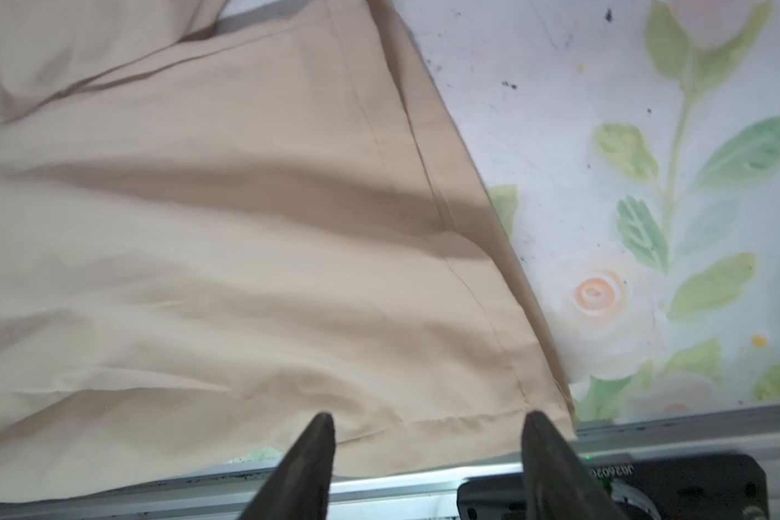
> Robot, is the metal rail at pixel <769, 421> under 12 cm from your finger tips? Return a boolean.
False
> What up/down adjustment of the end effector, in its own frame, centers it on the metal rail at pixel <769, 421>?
Down 12.7 cm
